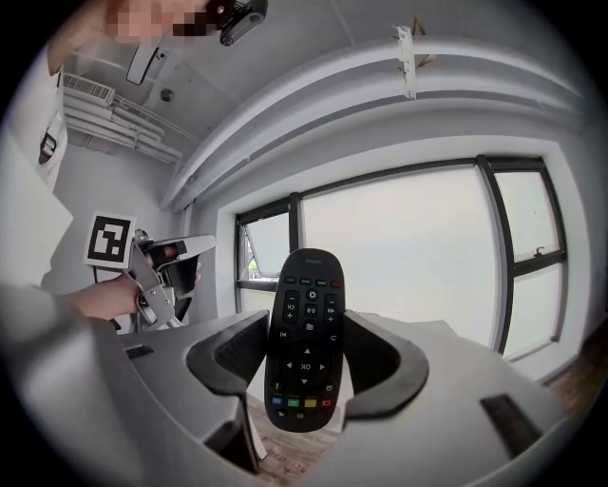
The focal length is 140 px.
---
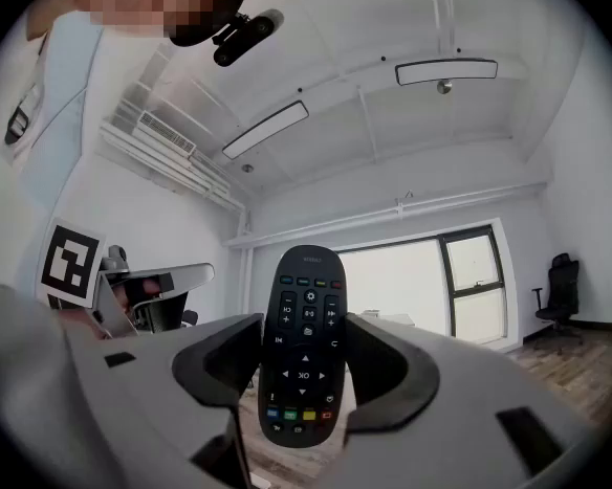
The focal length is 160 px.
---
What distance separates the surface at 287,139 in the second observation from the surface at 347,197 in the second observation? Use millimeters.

1321 millimetres

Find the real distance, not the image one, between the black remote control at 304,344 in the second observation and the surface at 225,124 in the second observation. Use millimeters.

2855 millimetres

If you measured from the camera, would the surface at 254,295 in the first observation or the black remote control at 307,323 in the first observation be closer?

the black remote control at 307,323 in the first observation

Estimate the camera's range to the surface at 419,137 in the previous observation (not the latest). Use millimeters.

623 millimetres

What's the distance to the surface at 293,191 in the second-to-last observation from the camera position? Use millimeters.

1318 millimetres

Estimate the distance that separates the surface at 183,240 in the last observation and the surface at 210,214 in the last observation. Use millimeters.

734 millimetres

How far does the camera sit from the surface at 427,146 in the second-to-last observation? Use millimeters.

665 millimetres

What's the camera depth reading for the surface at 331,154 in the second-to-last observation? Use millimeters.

906 millimetres

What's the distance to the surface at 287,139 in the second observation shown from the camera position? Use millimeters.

2158 millimetres

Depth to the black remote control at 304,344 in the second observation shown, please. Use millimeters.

98 millimetres

